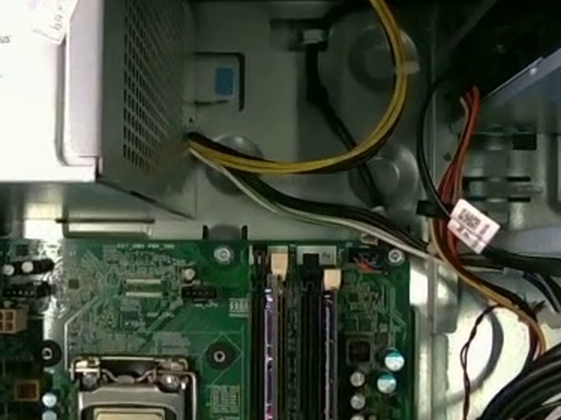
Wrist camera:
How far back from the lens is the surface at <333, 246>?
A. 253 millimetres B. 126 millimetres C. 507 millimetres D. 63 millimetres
A. 253 millimetres
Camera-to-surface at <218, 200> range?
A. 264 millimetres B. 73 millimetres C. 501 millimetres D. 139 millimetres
A. 264 millimetres
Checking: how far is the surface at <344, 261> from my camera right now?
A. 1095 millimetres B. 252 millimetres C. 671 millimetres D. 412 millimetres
B. 252 millimetres
